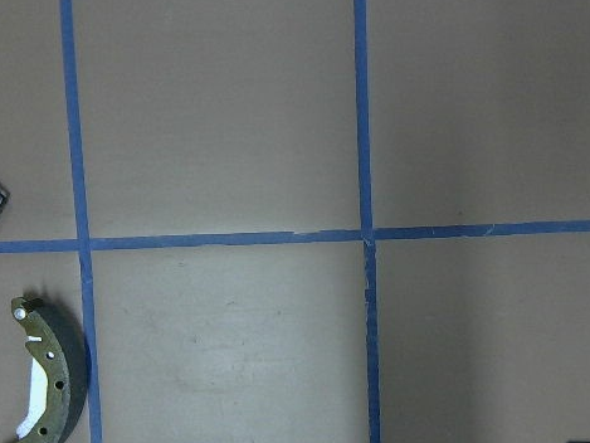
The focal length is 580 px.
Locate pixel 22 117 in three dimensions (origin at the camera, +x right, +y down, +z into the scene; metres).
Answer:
(-0.223, -0.085, 0.501)

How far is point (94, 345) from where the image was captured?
0.506m

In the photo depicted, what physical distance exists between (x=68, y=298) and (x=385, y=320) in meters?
0.269

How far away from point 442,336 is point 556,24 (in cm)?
27.7

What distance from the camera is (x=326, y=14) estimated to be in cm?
48.4

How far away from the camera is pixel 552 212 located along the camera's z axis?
1.578 ft

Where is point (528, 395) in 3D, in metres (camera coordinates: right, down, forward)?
(0.203, 0.151, 0.488)

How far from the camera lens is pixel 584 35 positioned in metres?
0.474

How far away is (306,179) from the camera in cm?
49.1

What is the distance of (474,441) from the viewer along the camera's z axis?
492 mm

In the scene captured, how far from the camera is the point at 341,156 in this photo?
488mm

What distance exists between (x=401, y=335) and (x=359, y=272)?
0.066m

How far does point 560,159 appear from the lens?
479 millimetres

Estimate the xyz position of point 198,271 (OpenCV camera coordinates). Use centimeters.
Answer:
(-8.1, 4.2, 49.9)

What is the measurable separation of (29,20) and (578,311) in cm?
51.7

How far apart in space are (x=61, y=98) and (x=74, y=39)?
0.049 meters

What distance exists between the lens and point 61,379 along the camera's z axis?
488mm

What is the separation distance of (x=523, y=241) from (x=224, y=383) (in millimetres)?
283
